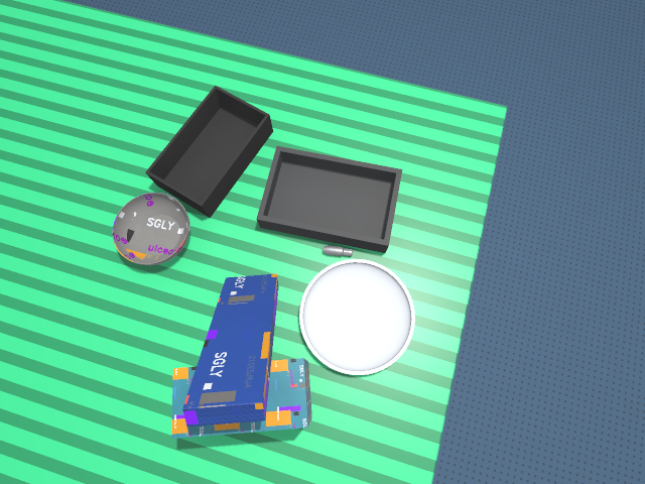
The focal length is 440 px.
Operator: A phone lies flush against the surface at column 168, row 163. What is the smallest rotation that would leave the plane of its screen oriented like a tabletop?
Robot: around 89 degrees
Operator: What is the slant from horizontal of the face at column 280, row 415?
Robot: around 0 degrees
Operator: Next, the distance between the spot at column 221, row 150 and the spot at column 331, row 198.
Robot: around 180 mm
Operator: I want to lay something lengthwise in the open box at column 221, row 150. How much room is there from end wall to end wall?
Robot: around 155 mm
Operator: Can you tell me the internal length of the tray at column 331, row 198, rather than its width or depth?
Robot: around 164 mm
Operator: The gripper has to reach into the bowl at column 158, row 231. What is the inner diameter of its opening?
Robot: around 99 mm
